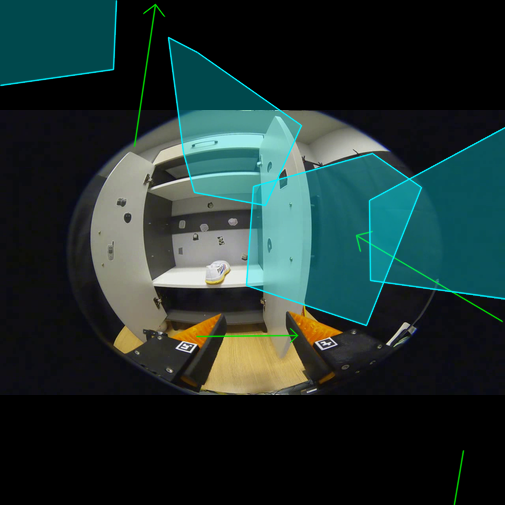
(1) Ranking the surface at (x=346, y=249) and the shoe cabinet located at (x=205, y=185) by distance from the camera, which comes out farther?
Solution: The surface at (x=346, y=249).
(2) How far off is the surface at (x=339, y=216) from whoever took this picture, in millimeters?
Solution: 772 millimetres.
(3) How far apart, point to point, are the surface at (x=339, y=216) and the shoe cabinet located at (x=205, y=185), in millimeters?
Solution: 947 millimetres.
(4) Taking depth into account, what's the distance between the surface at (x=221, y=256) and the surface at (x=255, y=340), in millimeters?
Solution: 526 millimetres.
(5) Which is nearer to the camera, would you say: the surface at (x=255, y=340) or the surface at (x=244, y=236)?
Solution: The surface at (x=255, y=340).
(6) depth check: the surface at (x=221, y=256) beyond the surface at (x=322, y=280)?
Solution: No.
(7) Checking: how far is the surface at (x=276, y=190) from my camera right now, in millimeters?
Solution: 232 millimetres.
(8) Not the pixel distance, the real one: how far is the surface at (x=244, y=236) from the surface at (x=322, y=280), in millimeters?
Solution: 808 millimetres.
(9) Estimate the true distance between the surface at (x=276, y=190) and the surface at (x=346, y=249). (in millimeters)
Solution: 845 millimetres.
